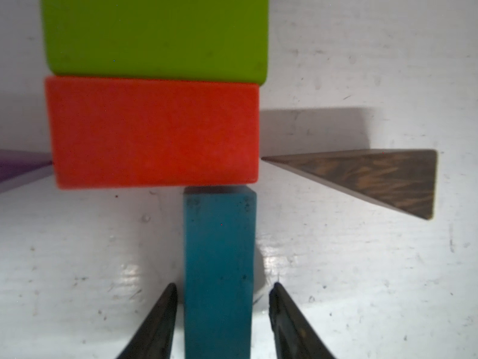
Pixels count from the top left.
From the wrist camera, does the brown wedge show up left or right of the gripper? Answer: right
fingertips to the red brick, full move in tool frame pls
Answer in mm. No need to be exact. Number only. Use signs: + is right and down and forward. Answer: [-21, -72, -4]
How far do the fingertips need to slide left or right to match up with the blue bar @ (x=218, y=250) in mm? No need to be exact. Number only. Positive means right. Answer: -2
